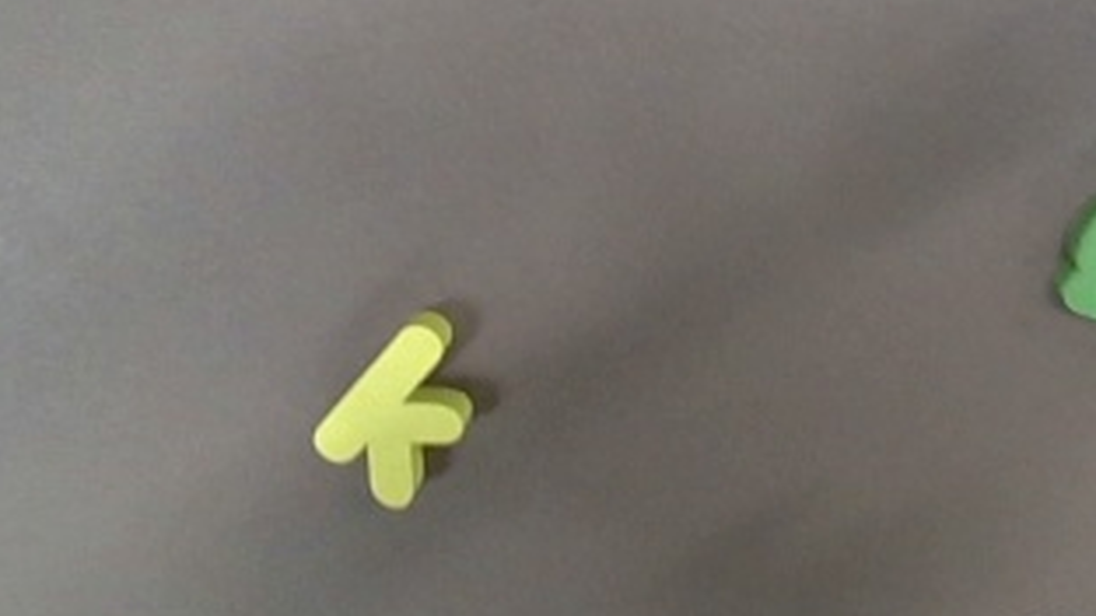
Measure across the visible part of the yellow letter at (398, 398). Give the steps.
True size ≈ 2.1 cm
Edge pixels: (365, 371), (454, 444)
Apparent size = √((454 − 365)² + (444 − 371)²) = 115 px
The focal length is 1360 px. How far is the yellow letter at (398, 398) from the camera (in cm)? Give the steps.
Distance from the camera = focal length × true size ÷ apparent size = 1360 × 2.1 ÷ 115 = 24.8 cm
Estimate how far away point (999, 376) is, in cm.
25.0
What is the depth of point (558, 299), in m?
0.249
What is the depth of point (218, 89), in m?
0.241
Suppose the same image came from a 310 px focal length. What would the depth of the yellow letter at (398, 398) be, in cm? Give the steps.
Distance from the camera = focal length × true size ÷ apparent size = 310 × 2.1 ÷ 115 = 5.7 cm
